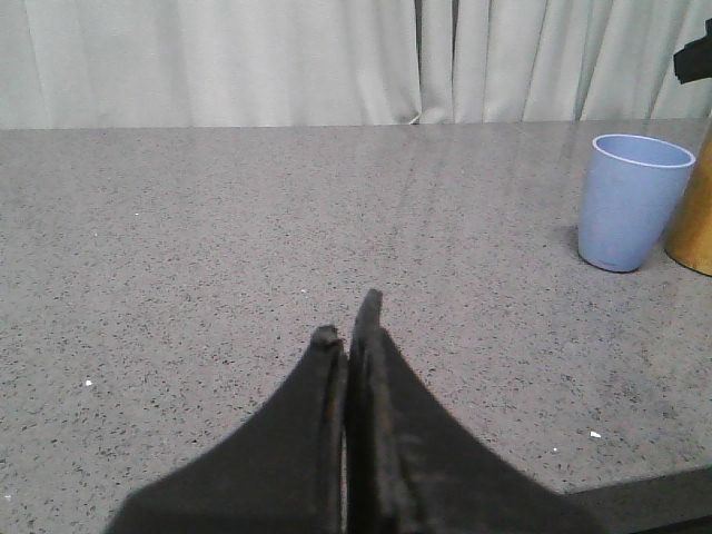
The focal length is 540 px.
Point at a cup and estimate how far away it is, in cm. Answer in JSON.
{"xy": [636, 177], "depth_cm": 43.2}
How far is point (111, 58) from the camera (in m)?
0.726
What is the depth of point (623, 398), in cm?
35.2
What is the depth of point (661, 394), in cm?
35.7
